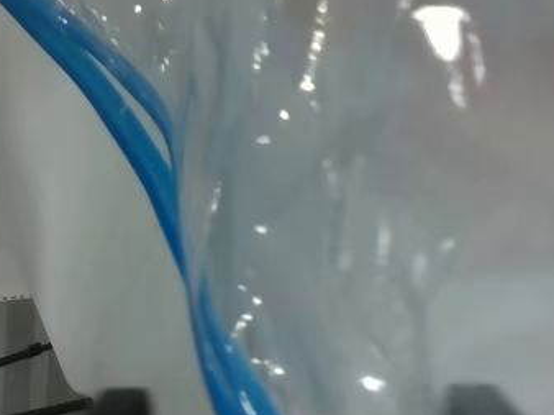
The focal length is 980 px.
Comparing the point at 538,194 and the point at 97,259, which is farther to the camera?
the point at 97,259

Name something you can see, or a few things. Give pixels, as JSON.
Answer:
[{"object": "strip", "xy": [148, 168]}]

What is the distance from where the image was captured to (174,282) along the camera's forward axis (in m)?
0.404

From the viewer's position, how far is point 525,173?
0.736 ft

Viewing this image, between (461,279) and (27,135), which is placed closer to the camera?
(461,279)

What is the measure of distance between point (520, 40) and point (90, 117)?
32.4 cm

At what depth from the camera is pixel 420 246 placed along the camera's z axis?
258mm

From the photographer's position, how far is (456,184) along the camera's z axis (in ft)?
0.805

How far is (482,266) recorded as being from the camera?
23.7 cm

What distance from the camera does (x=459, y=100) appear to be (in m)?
0.244

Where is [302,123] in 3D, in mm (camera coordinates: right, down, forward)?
(8, -26, 307)

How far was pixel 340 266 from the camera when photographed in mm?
285

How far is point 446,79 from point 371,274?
5.9 centimetres

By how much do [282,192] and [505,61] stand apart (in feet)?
0.335

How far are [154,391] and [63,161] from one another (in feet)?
0.607

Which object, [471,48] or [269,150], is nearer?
[471,48]

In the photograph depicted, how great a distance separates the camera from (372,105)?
275mm

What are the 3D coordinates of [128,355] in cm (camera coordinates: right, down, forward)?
(-7.0, 7.0, 46.6)
